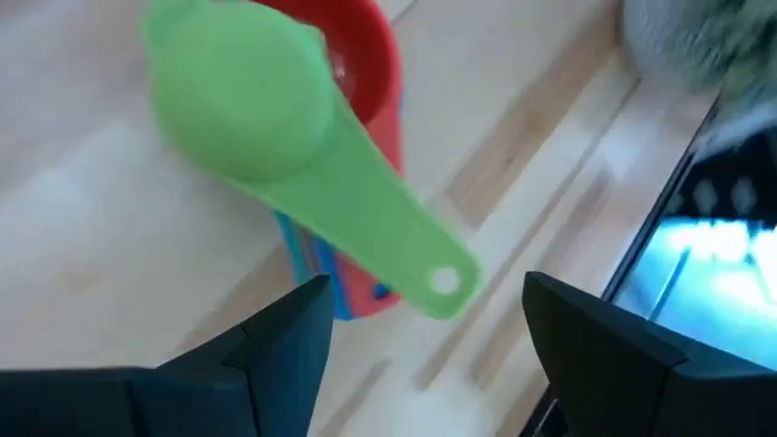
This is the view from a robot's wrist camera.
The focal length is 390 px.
Operator: Please give the three-axis offset from the jaws to the small green plastic cup at column 243, row 103.
Options: left by 49 millimetres, up by 50 millimetres, forward by 10 millimetres | left by 49 millimetres, down by 50 millimetres, forward by 10 millimetres | right by 49 millimetres, down by 50 millimetres, forward by 10 millimetres | right by 49 millimetres, up by 50 millimetres, forward by 10 millimetres
Robot: left by 49 millimetres, up by 50 millimetres, forward by 10 millimetres
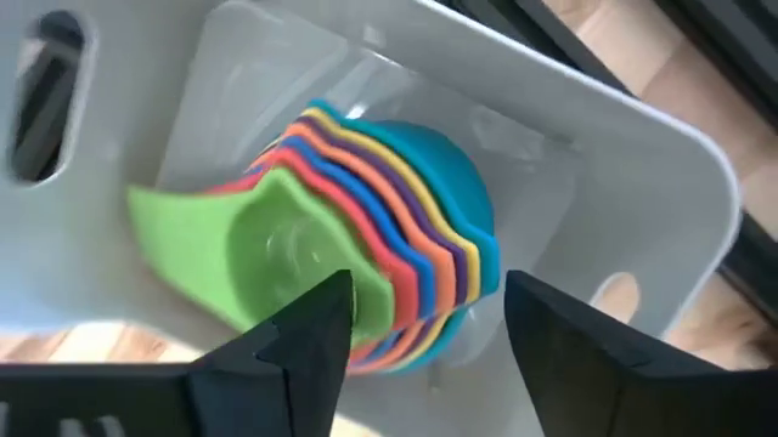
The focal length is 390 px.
Operator: Please give the three-axis offset from the jaws to the measuring cups at column 364, row 231. Answer in millimeters.
Robot: Left by 19 millimetres, up by 14 millimetres, forward by 9 millimetres.
